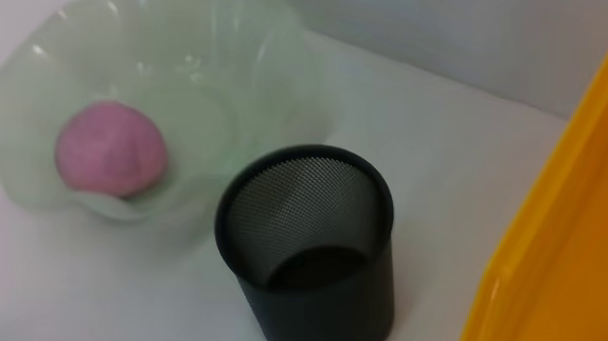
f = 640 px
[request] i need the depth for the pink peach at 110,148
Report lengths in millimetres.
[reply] 390 mm, roughly.
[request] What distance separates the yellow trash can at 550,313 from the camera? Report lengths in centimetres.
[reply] 36 cm or so.
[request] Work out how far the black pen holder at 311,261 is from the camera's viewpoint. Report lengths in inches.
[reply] Roughly 15 in.
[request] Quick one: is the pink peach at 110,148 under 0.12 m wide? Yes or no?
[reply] yes
